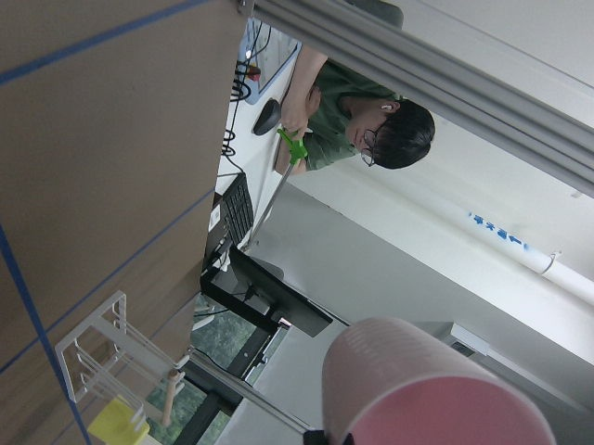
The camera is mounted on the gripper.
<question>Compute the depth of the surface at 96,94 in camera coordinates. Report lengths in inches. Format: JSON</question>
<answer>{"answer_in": 17.1}</answer>
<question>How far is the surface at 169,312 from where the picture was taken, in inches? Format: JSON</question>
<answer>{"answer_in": 41.1}</answer>
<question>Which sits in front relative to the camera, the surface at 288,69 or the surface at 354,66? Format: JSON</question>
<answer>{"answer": "surface at 354,66"}</answer>
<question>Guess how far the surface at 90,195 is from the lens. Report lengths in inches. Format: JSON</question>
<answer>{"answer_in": 20.2}</answer>
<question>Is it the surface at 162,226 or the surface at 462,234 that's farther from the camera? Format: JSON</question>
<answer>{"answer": "surface at 462,234"}</answer>
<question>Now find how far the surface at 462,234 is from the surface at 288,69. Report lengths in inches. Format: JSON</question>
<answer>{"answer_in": 71.8}</answer>
